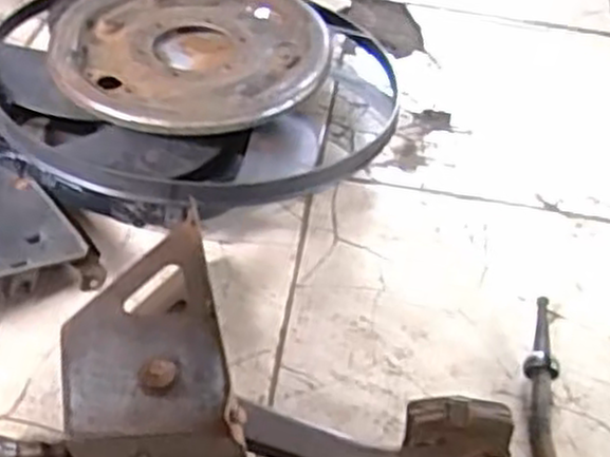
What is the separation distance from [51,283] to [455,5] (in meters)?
0.700

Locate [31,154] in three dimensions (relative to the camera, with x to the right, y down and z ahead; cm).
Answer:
(-26.3, -7.1, 79.6)

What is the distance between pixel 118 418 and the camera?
2.126 ft

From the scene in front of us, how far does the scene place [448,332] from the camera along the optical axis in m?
0.796

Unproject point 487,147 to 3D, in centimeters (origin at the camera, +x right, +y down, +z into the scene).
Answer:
(21.7, -9.7, 97.3)

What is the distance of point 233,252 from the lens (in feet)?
2.794

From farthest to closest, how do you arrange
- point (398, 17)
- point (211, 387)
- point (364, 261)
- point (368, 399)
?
point (398, 17), point (364, 261), point (368, 399), point (211, 387)

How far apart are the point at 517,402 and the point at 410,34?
564mm

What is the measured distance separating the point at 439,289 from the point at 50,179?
40.0 cm

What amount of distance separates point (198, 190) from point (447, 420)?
31.6 cm

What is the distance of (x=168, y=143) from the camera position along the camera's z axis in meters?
0.808

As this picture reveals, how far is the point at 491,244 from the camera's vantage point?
34.56 inches

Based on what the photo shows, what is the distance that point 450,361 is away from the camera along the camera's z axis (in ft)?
2.539

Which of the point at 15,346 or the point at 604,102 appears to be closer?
the point at 15,346

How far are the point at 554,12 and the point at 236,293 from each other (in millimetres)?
654

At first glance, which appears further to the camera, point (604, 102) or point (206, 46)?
point (604, 102)

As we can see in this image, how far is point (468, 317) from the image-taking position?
2.655ft

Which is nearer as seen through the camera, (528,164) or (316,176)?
(316,176)

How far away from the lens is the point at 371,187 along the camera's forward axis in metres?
0.930

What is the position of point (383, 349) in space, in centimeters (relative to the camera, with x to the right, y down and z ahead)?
(7.4, 11.5, 78.1)

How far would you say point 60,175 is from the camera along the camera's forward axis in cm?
78.8

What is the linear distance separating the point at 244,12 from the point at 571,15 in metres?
0.493

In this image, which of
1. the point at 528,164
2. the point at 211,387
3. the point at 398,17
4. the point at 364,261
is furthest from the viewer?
the point at 398,17
